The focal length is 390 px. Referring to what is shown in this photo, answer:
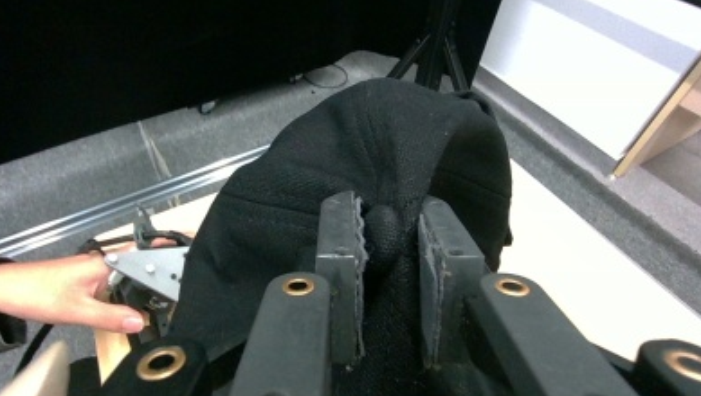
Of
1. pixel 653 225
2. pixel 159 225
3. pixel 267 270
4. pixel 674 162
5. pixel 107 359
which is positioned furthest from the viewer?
pixel 674 162

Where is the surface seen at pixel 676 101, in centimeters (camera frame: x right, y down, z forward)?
(98.6, -29.2, 118.5)

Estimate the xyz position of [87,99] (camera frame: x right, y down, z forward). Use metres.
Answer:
(-0.873, -0.326, 1.283)

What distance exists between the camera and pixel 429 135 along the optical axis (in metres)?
0.121

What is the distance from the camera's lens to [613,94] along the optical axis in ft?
4.328

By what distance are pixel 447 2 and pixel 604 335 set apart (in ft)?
4.127

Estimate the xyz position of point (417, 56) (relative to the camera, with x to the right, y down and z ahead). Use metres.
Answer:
(0.260, -0.554, 1.535)

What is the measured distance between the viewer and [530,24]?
4.819ft

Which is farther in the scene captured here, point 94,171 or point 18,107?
point 94,171

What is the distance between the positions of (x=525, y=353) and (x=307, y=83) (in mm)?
1821

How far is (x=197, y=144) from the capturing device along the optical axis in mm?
1490

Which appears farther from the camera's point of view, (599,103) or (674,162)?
(674,162)

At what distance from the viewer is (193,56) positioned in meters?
1.381

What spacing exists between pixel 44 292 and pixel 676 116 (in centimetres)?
167.7

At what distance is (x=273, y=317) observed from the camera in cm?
6.2

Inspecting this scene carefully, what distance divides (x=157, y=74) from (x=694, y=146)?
2.072 metres

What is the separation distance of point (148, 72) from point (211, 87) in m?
0.235

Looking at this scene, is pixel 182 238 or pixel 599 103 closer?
pixel 182 238

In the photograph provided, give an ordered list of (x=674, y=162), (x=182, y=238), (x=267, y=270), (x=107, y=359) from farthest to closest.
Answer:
1. (x=674, y=162)
2. (x=107, y=359)
3. (x=182, y=238)
4. (x=267, y=270)

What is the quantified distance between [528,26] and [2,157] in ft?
6.232

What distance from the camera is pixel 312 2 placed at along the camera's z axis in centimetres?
148.7

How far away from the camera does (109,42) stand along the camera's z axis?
46.99 inches

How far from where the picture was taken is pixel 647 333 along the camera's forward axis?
1.421 ft
